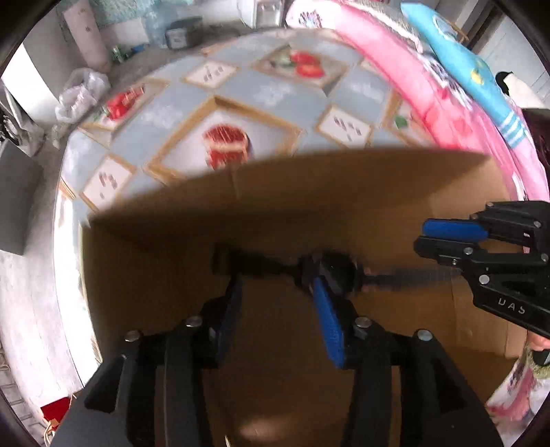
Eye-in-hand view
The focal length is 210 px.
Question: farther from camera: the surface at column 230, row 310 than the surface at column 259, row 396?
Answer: No.

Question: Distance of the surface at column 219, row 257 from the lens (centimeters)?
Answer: 17.5

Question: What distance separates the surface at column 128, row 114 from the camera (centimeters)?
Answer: 21.5

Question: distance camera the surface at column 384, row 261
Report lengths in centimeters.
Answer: 18.8

